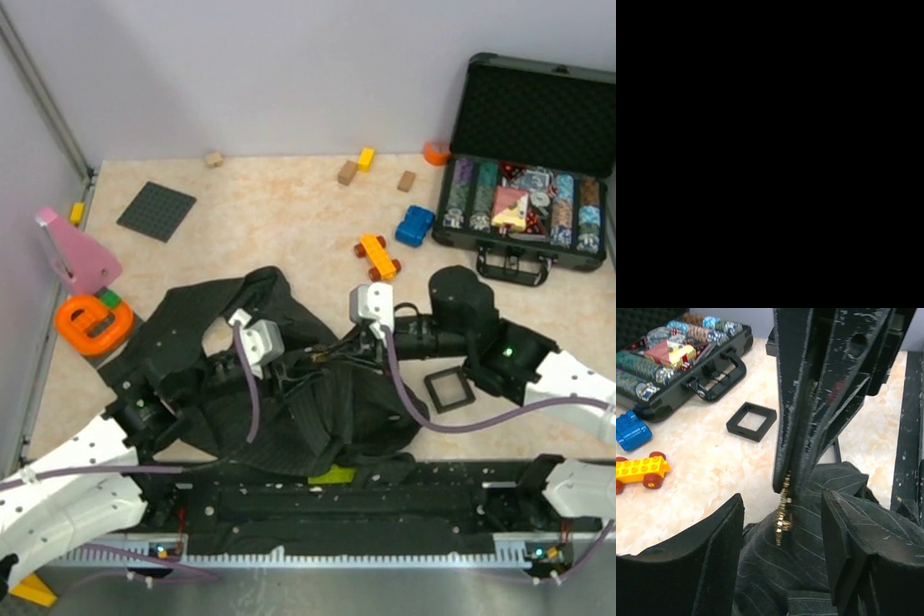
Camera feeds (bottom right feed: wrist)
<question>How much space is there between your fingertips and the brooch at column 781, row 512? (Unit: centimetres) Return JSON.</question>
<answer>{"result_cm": 1.0}</answer>
